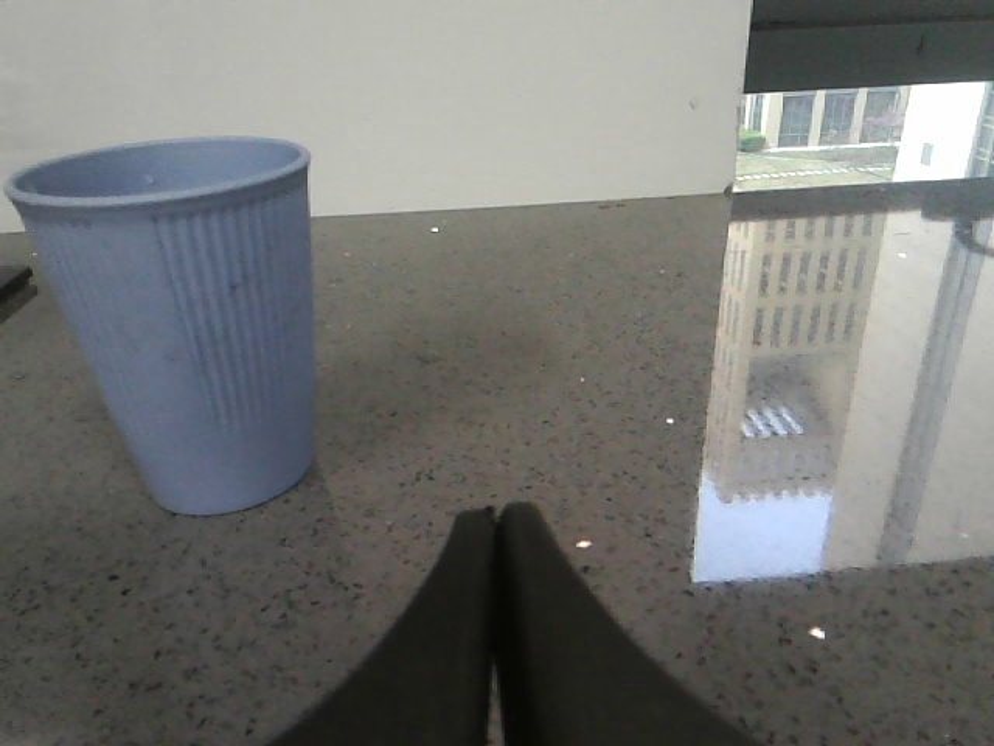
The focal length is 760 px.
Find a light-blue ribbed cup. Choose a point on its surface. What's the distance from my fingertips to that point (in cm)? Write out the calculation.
Where the fingertips would meet: at (507, 563), depth ≈ 11.7 cm
Light-blue ribbed cup: at (194, 319), depth ≈ 20.8 cm
Ahead = object depth - fingertip depth = 20.8 - 11.7 = 9.1 cm
Right of the fingertips ≈ -8.4 cm
Down from the fingertips ≈ -4.2 cm
Straight-line distance = sqrt(ahead^2 + right^2 + down^2) = sqrt(9.1^2 + (-8.4)^2 + (-4.2)^2) = 13.1 cm
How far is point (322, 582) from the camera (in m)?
0.217
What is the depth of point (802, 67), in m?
0.840
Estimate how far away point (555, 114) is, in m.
0.541
